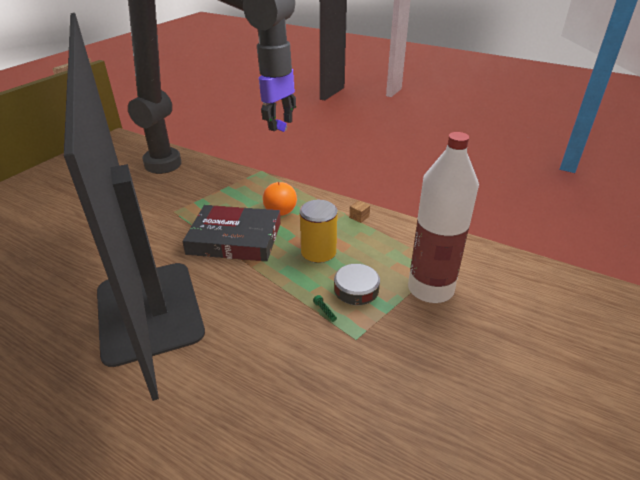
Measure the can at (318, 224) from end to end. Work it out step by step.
Real span ≈ 12.4 cm
Opposite edges: (318, 200), (318, 262)
Apparent span = 262 − 200 = 62 px
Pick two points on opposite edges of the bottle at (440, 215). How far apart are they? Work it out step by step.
Real span ≈ 8.4 cm
Opposite edges: (419, 211), (469, 222)
Apparent span = √((469 − 419)² + (222 − 211)²) = 51 px
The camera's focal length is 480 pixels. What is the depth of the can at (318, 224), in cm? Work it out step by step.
Distance = focal length × real span / apparent span = 480 × 12.4 / 62 = 96.0 cm
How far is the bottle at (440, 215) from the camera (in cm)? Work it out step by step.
Distance = focal length × real span / apparent span = 480 × 8.4 / 51 = 79.1 cm
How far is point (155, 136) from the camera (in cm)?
122.6
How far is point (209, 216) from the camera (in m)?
1.046
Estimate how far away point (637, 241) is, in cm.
240.9
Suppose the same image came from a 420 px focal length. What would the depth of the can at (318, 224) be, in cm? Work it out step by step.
Distance = focal length × real span / apparent span = 420 × 12.4 / 62 = 84.0 cm
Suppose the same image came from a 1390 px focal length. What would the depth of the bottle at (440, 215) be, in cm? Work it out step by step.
Distance = focal length × real span / apparent span = 1390 × 8.4 / 51 = 228.9 cm
